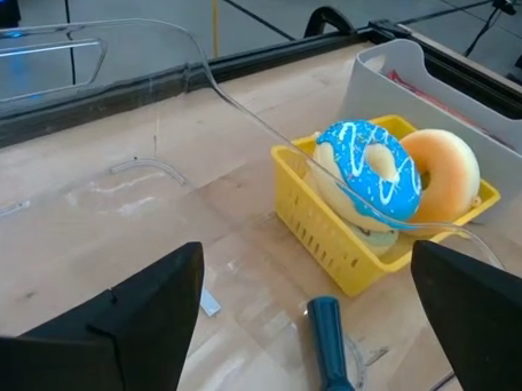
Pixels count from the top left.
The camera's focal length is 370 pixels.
Q1. What's the straight-line gap from fingertip to the donuts @ (395, 175)?
Options: 28.5 cm | 9.4 cm | 16.4 cm
A1. 16.4 cm

